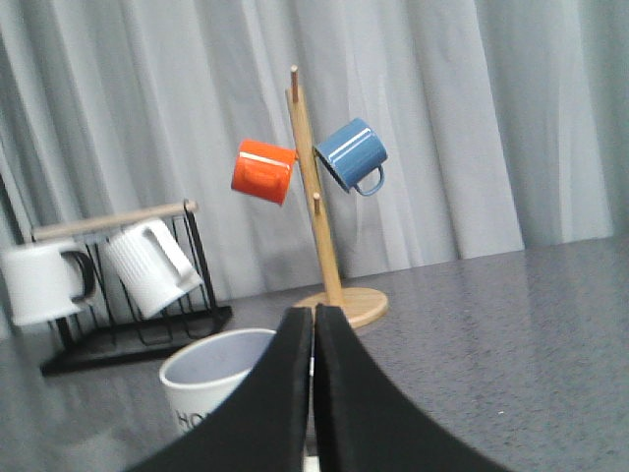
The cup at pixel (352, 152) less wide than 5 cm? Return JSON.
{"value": false}

